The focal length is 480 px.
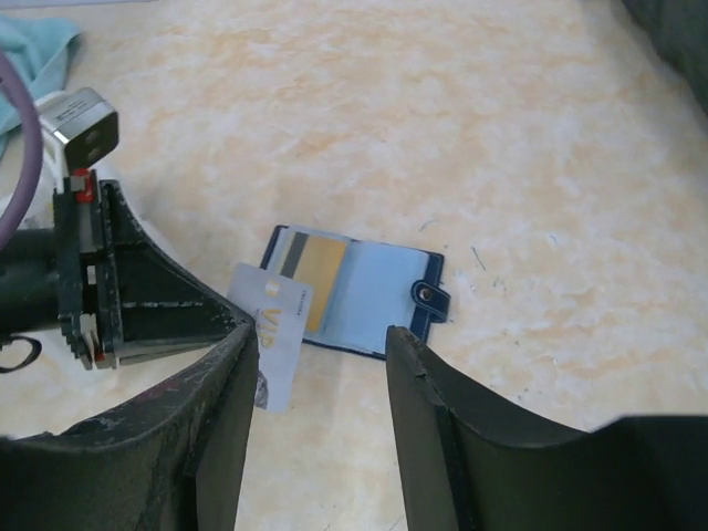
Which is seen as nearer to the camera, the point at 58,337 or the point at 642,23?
the point at 58,337

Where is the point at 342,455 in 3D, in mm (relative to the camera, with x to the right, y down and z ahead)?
(-9, 143, 359)

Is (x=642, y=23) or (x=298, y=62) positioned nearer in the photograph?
(x=642, y=23)

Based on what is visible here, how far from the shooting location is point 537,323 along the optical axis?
385 mm

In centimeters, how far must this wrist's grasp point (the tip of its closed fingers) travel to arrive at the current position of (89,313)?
15.4

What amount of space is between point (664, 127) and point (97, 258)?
1.597 feet

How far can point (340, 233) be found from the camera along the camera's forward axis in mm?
446

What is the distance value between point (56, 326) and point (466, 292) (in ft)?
0.974

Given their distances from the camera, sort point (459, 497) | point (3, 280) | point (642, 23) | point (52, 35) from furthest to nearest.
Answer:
point (52, 35)
point (642, 23)
point (3, 280)
point (459, 497)

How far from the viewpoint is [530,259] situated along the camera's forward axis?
41.0cm

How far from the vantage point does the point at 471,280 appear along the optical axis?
409 mm

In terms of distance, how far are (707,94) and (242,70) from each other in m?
0.466

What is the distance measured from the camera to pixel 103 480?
47 mm

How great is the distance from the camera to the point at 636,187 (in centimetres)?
42.8

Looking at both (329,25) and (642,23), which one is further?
(329,25)

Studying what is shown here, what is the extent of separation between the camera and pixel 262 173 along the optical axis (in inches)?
19.30

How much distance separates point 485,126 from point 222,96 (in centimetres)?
29.6

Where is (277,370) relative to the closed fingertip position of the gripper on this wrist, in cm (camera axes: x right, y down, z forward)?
(-3.8, 4.3, 14.3)

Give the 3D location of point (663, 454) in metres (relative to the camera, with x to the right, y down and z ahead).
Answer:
(0.021, 0.013, 0.034)

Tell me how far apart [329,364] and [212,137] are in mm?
291

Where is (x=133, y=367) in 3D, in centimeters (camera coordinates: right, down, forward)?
(-19.4, 9.0, 41.2)

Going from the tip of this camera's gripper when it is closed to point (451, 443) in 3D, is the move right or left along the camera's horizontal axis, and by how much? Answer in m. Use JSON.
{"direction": "right", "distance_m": 0.024}

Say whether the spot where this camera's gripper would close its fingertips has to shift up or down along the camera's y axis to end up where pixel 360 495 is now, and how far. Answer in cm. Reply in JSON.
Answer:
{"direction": "down", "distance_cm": 14.5}

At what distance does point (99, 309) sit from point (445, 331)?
0.257 metres

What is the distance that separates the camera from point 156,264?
0.276 meters

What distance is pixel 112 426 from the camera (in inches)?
2.85

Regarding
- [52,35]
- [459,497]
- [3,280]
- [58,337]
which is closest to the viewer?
[459,497]
